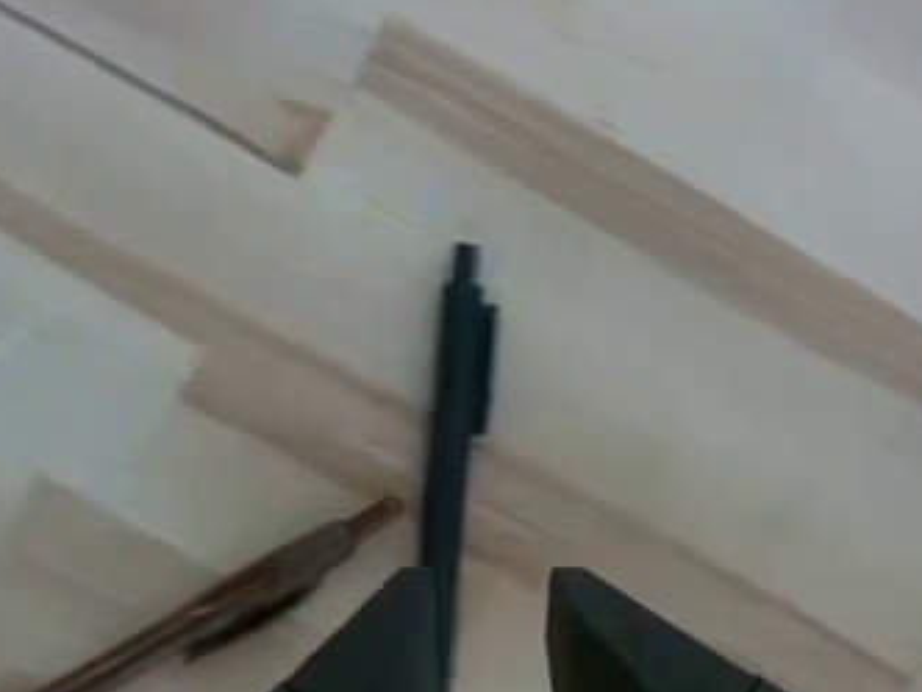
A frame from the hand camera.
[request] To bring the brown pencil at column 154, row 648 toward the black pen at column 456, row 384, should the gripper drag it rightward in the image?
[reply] Yes
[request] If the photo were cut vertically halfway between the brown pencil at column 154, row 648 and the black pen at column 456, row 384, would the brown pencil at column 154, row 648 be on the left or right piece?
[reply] Left
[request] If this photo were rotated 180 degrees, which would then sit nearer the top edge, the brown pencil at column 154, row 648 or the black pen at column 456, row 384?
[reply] The brown pencil
